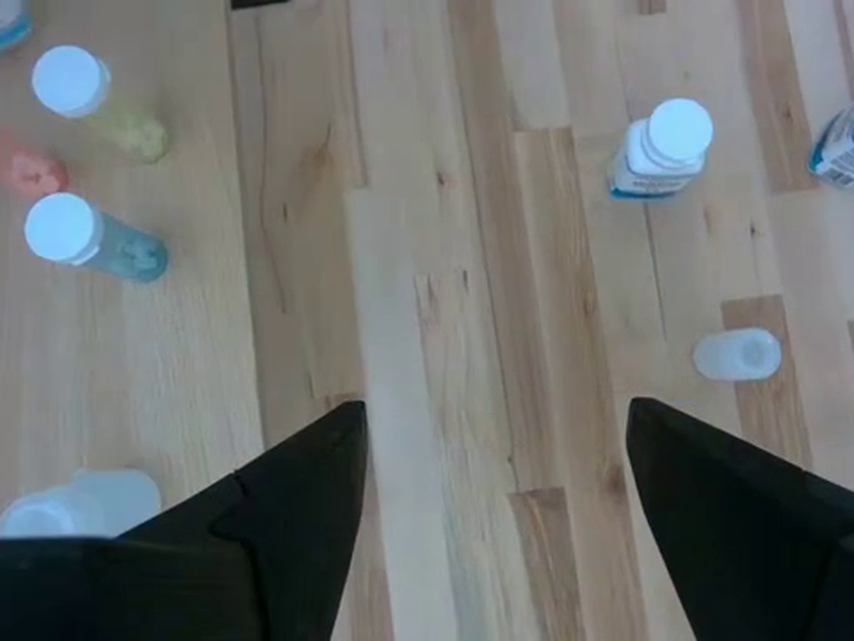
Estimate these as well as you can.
Is a 30 cm forward movement of the gripper going to overshoot the pale blue-capped bottle @ (73,234) with the fingertips? (Y/N) -> Y.
Is the pale blue-capped bottle @ (73,234) right or left of the gripper's fingertips from this viewpoint? -> Left.
